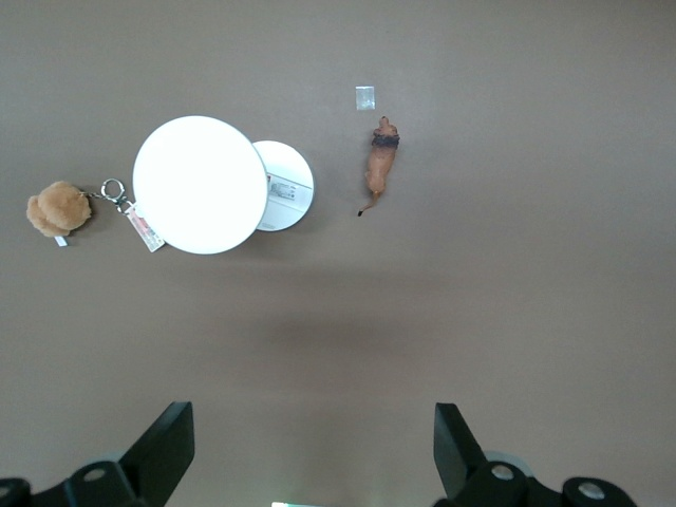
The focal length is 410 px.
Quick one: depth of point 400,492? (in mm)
666 mm
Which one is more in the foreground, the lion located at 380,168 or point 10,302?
the lion located at 380,168
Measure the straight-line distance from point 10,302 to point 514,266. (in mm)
743 mm
